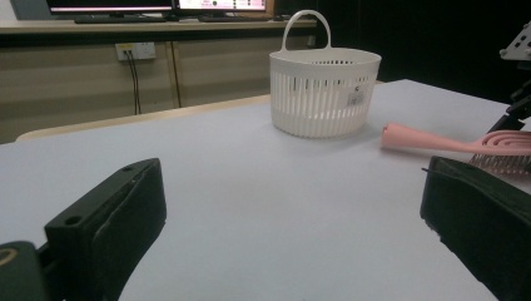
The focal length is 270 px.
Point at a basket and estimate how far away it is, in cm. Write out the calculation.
Location: (322, 94)
Opposite edges: (271, 64), (372, 90)
Size in the image = √((372 − 271)² + (90 − 64)²) = 104 px
Physical size ≈ 13.8 cm
Depth = focal length × physical size ÷ size in the image = 270 × 13.8 ÷ 104 = 35.8 cm
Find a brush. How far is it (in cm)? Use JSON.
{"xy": [437, 138], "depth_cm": 31.2}
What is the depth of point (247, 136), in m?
0.38
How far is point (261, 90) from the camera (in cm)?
171.8
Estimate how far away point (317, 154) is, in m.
0.33
